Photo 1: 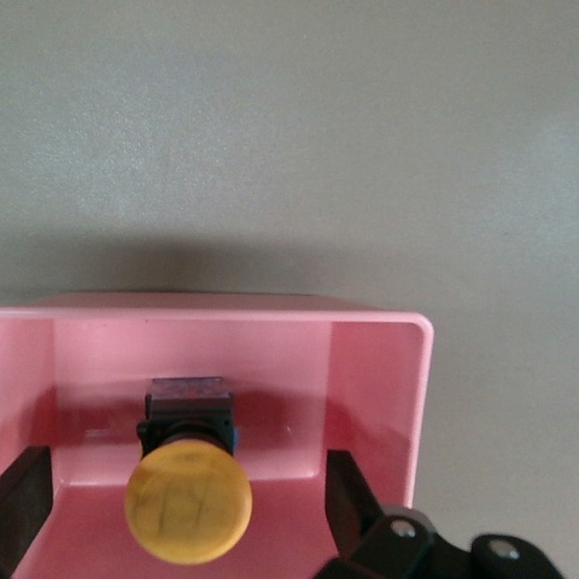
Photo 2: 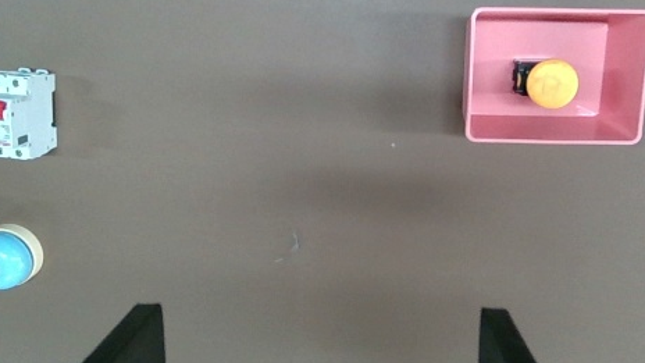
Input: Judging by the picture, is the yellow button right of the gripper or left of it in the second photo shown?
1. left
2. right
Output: 2. right
